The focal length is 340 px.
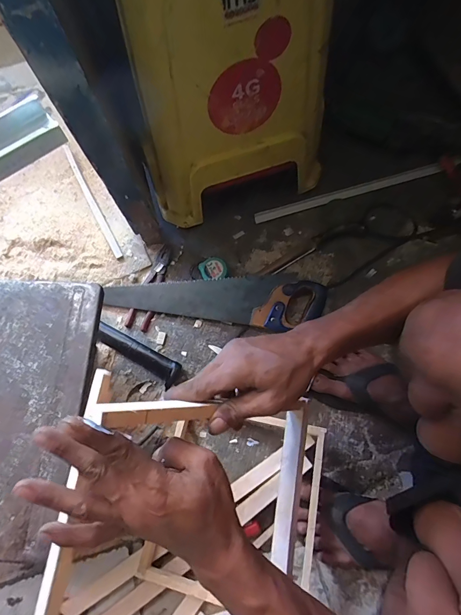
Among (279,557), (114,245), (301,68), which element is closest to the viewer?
(279,557)

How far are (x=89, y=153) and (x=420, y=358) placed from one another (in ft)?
1.580

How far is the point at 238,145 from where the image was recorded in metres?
0.597

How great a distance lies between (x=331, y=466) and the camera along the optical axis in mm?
615

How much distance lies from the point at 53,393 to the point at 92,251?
1.260 ft

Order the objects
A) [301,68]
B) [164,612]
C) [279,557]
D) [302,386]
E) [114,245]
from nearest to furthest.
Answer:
[302,386], [279,557], [301,68], [164,612], [114,245]

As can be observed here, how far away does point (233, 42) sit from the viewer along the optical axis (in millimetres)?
444

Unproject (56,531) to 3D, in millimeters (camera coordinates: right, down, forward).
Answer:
(-138, 178, 270)

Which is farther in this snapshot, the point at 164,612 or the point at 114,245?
the point at 114,245

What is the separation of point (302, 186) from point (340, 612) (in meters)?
0.774

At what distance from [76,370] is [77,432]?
21.2 centimetres

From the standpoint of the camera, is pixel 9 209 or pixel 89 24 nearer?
pixel 89 24

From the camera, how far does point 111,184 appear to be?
545mm

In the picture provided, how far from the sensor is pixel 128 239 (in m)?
0.741

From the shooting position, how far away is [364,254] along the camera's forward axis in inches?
28.76

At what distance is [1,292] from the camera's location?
469 millimetres

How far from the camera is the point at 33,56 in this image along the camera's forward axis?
1.174ft

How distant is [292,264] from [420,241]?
28.8cm

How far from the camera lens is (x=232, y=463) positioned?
624mm

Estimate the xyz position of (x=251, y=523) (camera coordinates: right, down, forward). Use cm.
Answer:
(3.6, 36.5, 57.5)

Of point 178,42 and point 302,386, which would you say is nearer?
point 302,386

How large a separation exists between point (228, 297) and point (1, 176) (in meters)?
0.425

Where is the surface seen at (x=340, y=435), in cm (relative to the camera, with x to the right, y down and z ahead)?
(20.4, 23.7, 63.2)
